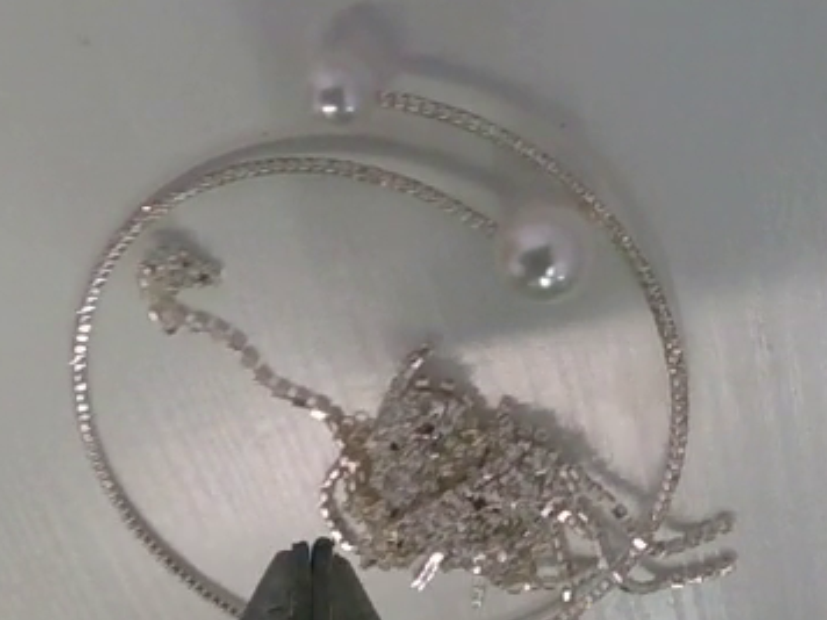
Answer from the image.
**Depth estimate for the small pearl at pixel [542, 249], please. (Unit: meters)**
0.152 metres

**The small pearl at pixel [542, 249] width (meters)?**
0.012 metres

